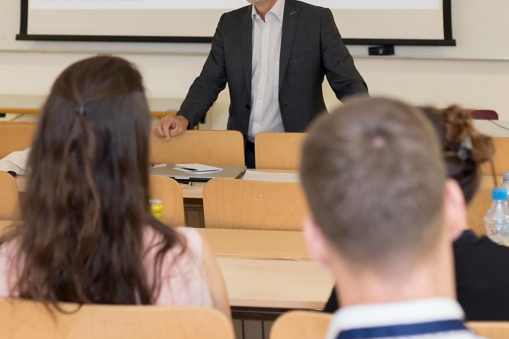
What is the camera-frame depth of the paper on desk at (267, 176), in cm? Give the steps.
Opposite edges: (243, 175), (299, 177)
Physical span across the view ≈ 21.6 cm
Apparent span = √((299 − 243)² + (177 − 175)²) = 56 px
Focal length ≈ 870 px
Depth = focal length × physical span / apparent span = 870 × 21.6 / 56 = 335.6 cm
